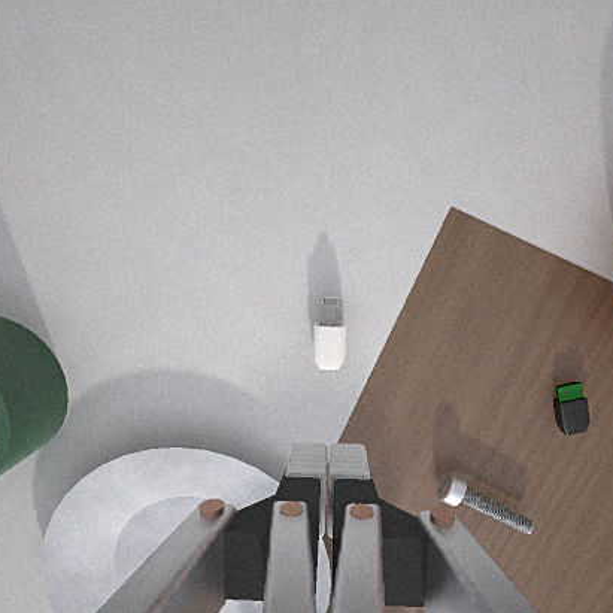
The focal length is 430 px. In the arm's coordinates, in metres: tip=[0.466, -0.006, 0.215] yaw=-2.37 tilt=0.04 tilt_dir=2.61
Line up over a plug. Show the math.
Plug: pixel (330, 334)
Spot straight below the gripper: (328, 357)
Error right in the picture ≈ 0.001 m
Error up in the picture ≈ 0.013 m
Picture right, in the arm's axes = (cos(yaw), sin(yaw)) = (cos(-2.37), sin(-2.37)) = (-0.717, -0.697)
Picture up, in the arm's axes = (-sin(yaw), cos(yaw)) = (0.697, -0.717)
Move = error right * picture right + error up * picture up = 0.001 * (-0.717, -0.697) + 0.013 * (0.697, -0.717) = (0.008, -0.010) m
Target = tip + move = (0.466, -0.006) + (0.008, -0.010) = (0.474, -0.016) m
Distance to move = sqrt(0.008^2 + (-0.010)^2) = 0.013 m
Lined up before the move (within 0.02 m)? 0.013 < 0.02, so yes
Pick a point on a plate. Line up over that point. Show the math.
Plate: pixel (134, 525)
Spot straight below the gripper: (328, 357)
Error right in the picture ≈ -0.121 m
Error up in the picture ≈ -0.117 m
Picture right, in the arm's axes = (cos(yaw), sin(yaw)) = (cos(-2.37), sin(-2.37)) = (-0.717, -0.697)
Picture up, in the arm's axes = (-sin(yaw), cos(yaw)) = (0.697, -0.717)
Move = error right * picture right + error up * picture up = -0.121 * (-0.717, -0.697) + (-0.117) * (0.697, -0.717) = (0.005, 0.168) m
Target = tip + move = (0.466, -0.006) + (0.005, 0.168) = (0.471, 0.162) m
Distance to move = sqrt(0.005^2 + 0.168^2) = 0.168 m
Lined up before the move (within 0.02 m)? 0.168 >= 0.02, so no
